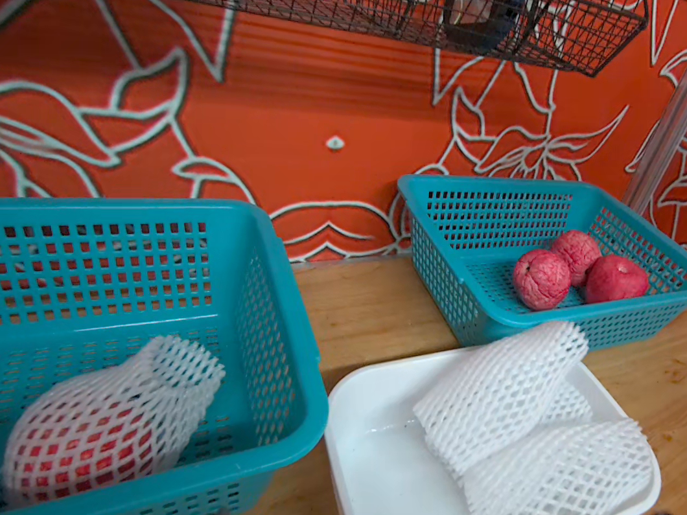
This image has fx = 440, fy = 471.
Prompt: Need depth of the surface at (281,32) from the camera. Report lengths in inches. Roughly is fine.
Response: 18 in

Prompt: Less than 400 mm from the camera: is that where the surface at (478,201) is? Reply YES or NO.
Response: NO

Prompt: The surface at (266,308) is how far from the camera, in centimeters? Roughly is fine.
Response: 36 cm

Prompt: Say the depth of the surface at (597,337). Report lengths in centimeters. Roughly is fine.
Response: 44 cm

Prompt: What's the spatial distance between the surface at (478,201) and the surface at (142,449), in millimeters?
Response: 461 mm

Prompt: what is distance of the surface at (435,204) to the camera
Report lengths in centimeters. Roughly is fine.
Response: 56 cm

